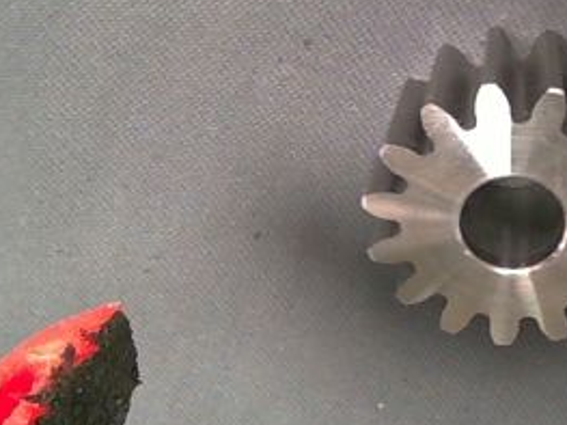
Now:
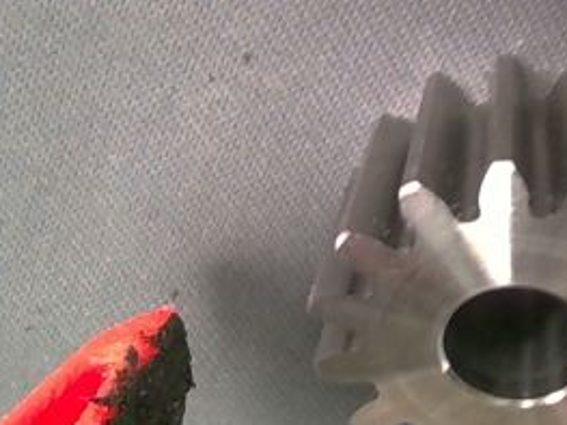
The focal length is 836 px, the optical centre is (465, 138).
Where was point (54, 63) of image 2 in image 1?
[167, 58]
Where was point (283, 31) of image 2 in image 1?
[332, 21]
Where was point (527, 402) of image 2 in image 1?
[524, 270]
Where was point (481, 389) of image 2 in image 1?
[491, 263]
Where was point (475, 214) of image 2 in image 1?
[473, 123]
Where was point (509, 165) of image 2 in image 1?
[495, 86]
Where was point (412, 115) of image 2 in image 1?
[429, 76]
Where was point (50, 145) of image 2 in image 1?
[164, 121]
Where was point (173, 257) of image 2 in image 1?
[256, 204]
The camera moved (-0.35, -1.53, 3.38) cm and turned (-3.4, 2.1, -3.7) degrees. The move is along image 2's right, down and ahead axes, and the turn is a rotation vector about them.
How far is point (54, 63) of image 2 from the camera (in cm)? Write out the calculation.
Same point in image 1: (167, 58)
Lens distortion: small
Without the rotation = (167, 58) rotated by (3.4, -2.1, 3.7) degrees = (137, -14)
Shift in x = 137 − 54 = 83 px
Pixels from centre = 137 − 465 = -328 px
Depth = (focal length × move right − pixels from centre × move ahead) / shift = (836 × (-0.35) − (-328) × 3.38) / 83 = (-292.6 − (-1108.64)) / 83 = 816.04 / 83 = 9.8 cm
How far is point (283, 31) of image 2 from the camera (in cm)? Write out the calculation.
Same point in image 1: (332, 21)
Lens distortion: small
Without the rotation = (332, 21) rotated by (3.4, -2.1, 3.7) degrees = (308, -40)
Shift in y = -40 − 31 = -71 px
Pixels from centre = -40 − 138 = -178 px
Depth = (focal length × move down − pixels from centre × move ahead) / shift = (836 × (-1.53) − (-178) × 3.38) / (-71) = (-1279.08 − (-601.64)) / (-71) = -677.44 / (-71) = 9.5 cm
